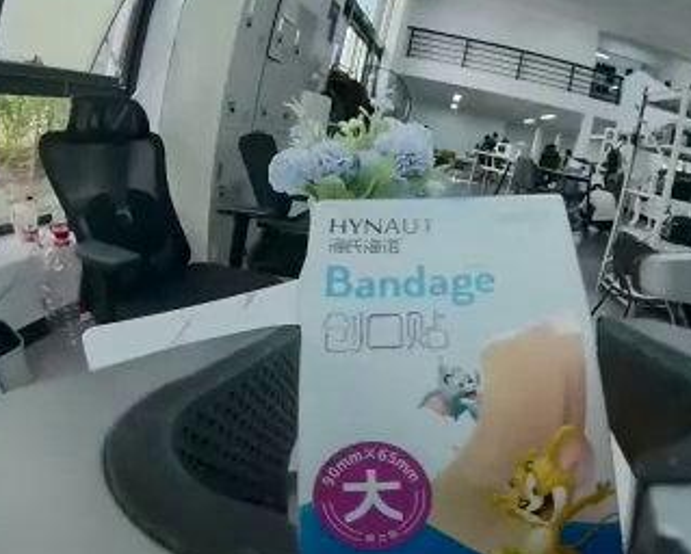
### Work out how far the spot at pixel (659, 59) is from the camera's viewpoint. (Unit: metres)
The camera sees the spot at pixel (659, 59) at a depth of 2.74 meters.

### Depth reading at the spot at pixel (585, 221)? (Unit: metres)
The spot at pixel (585, 221) appears at a camera distance of 3.43 meters.

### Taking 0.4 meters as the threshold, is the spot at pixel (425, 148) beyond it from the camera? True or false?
false

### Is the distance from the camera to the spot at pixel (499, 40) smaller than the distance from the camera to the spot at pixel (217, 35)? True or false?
false

